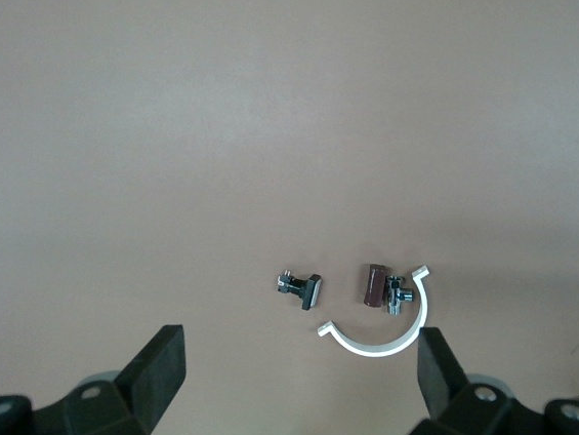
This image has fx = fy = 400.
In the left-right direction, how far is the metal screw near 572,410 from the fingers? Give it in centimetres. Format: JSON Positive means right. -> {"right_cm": 7.1}
